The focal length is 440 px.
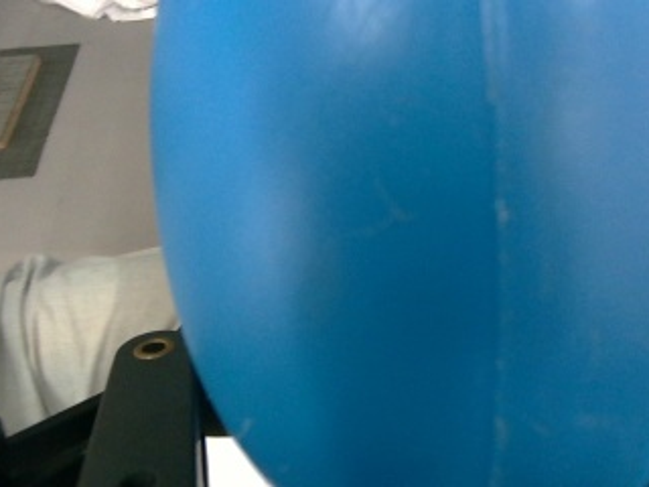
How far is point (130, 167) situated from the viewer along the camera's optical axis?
1.23 meters

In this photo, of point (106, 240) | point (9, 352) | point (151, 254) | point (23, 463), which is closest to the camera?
point (23, 463)

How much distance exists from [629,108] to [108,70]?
5.526 feet

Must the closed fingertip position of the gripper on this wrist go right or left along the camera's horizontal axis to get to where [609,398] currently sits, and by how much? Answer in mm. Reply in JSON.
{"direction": "right", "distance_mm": 21}

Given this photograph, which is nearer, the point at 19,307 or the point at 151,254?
the point at 19,307

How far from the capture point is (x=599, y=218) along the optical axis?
0.149 ft

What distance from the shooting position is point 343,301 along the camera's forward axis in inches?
1.97

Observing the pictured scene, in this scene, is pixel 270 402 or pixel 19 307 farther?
pixel 19 307

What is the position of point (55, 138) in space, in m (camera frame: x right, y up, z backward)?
(-0.777, 0.303, -1.297)

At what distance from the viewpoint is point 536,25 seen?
0.04 meters

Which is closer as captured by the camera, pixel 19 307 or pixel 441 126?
pixel 441 126

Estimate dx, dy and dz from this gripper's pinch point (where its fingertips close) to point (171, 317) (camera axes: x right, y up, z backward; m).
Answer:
(-0.163, -0.066, -0.326)

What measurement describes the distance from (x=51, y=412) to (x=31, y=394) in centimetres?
3.0

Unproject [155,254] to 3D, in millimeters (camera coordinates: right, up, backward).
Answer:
(-181, -12, -478)

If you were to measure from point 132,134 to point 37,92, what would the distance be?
0.41m

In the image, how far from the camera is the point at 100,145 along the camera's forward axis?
1.27 metres

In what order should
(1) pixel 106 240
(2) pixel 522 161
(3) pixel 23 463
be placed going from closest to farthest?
(2) pixel 522 161
(3) pixel 23 463
(1) pixel 106 240

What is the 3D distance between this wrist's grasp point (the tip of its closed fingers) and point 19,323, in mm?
413

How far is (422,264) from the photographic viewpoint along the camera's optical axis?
4.8 centimetres

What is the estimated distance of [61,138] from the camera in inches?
51.00

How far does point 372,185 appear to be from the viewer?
0.05 metres

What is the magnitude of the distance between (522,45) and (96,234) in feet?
4.03

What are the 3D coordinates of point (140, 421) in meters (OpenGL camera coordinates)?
(-0.027, -0.026, -0.066)

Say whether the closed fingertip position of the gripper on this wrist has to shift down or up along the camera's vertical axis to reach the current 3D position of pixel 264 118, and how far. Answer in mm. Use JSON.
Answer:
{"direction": "up", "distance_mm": 20}

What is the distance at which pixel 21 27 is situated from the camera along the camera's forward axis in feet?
5.27

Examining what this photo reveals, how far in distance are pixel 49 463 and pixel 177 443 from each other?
0.03 meters
